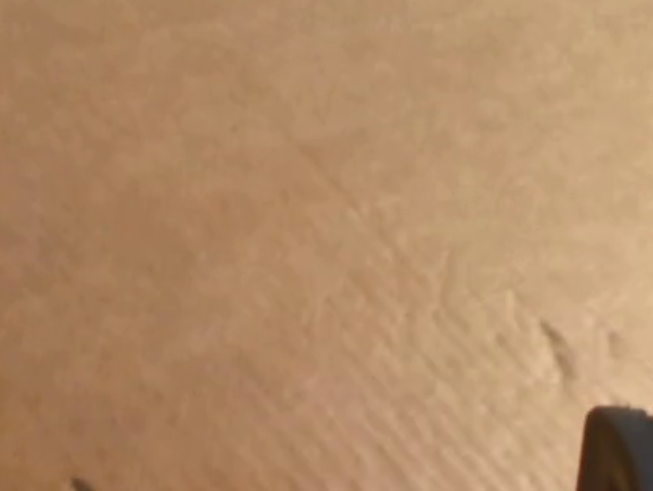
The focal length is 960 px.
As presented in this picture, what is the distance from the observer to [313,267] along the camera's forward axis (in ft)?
0.507

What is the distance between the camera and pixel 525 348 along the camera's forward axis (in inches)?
6.38

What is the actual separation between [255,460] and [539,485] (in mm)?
45

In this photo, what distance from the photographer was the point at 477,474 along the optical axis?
14.1cm

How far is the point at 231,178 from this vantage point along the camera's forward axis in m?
0.160

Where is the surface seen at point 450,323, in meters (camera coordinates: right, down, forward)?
(0.020, 0.013, 0.159)

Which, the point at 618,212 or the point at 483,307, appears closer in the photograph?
the point at 483,307

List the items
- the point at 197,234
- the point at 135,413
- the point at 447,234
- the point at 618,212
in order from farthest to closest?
1. the point at 618,212
2. the point at 447,234
3. the point at 197,234
4. the point at 135,413

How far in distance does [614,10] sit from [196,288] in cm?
15.3

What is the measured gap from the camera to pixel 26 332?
0.413 ft

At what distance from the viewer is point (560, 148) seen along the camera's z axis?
203 millimetres

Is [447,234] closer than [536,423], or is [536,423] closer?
[536,423]

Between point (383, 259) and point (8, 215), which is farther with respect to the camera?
point (383, 259)

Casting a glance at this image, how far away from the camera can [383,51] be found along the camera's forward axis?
201 mm

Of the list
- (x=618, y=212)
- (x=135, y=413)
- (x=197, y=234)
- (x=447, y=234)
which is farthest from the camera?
(x=618, y=212)

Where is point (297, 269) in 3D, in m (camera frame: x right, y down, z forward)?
(-0.005, 0.004, 0.153)

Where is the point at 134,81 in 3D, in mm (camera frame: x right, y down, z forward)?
(-33, -28, 166)

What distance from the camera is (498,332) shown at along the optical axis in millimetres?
162

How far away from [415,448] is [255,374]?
0.084 feet

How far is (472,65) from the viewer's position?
0.210 metres

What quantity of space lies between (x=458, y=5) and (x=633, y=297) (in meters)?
0.080
